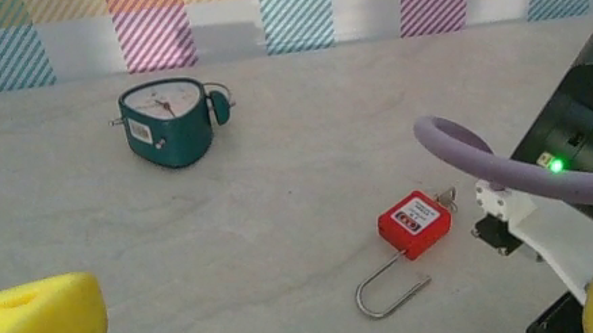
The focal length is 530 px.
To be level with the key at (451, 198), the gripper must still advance 11.9 inches.
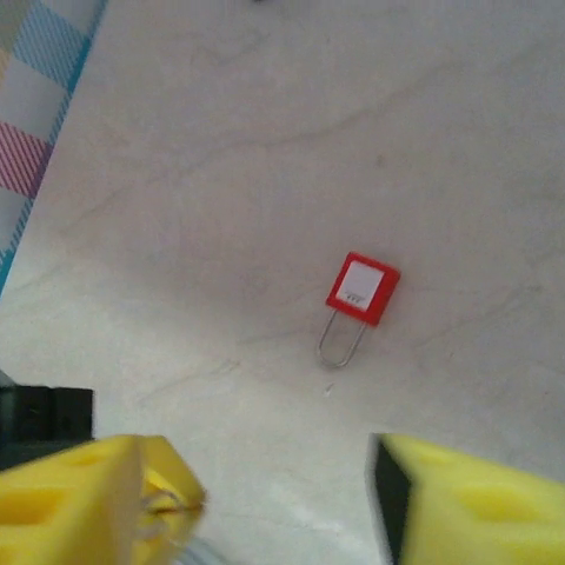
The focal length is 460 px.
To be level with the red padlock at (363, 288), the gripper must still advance 9.2 inches.
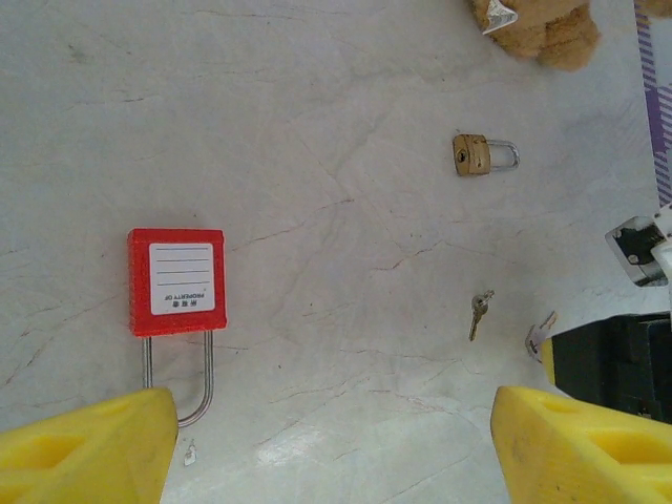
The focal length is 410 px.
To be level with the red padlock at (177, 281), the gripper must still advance 3.3 inches.
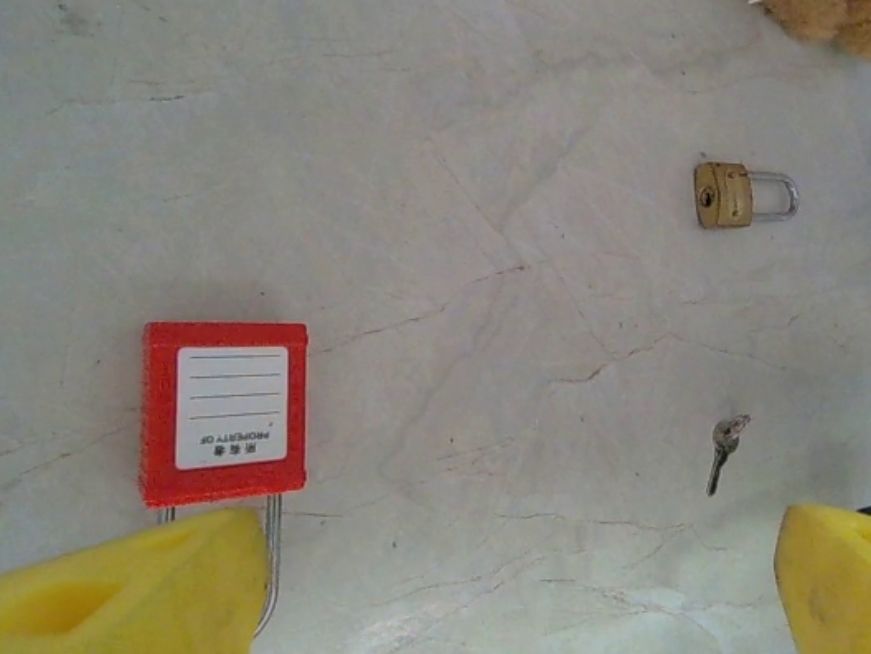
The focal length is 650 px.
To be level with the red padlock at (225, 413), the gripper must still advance 2.6 inches.
